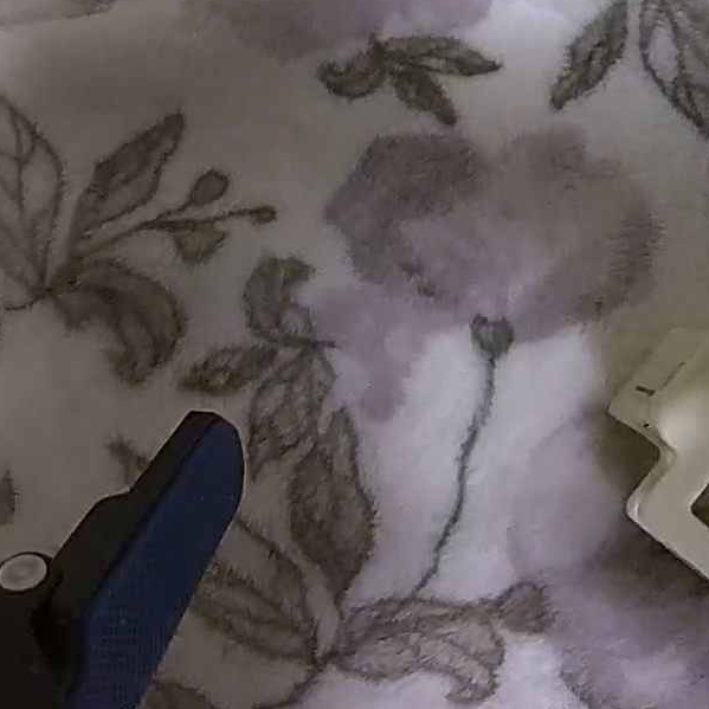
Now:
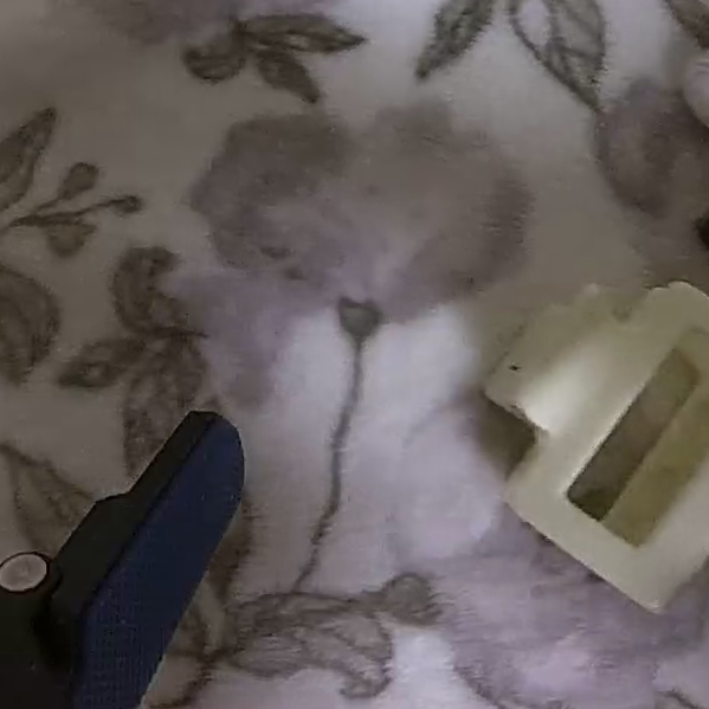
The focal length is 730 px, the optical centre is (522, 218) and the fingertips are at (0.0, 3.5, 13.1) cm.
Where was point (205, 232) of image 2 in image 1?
[341, 245]
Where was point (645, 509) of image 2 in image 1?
out of view
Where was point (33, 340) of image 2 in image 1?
[156, 342]
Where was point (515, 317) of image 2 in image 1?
[641, 341]
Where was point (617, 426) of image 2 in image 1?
out of view
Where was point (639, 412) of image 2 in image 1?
out of view
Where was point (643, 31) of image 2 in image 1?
out of view
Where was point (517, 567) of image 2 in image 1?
[628, 579]
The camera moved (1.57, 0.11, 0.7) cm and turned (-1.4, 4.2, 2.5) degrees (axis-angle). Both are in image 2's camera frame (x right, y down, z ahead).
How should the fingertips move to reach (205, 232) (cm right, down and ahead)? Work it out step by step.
Match in image 1: (341, 245)
Lens distortion: too large to triangulate
Depth by eye ~ 13.5 cm
Right of the camera ~ -6.3 cm
Down from the camera ~ 0.3 cm
From the fingertips = (right, down, depth) - fingertips = (-6.3, 0.3, 13.5) - (0.0, 3.5, 13.1) = (-6.3, -3.2, 0.4) cm
Between the fingers? no
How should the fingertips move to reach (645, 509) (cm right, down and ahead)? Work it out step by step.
Match in image 1: out of view, so can't triangulate
Depth by eye ~ 11.2 cm
Right of the camera ~ 2.0 cm
Down from the camera ~ 4.8 cm
From the fingertips = (right, down, depth) - fingertips = (2.0, 4.8, 11.2) - (0.0, 3.5, 13.1) = (2.0, 1.3, -1.9) cm
Between the fingers? maybe
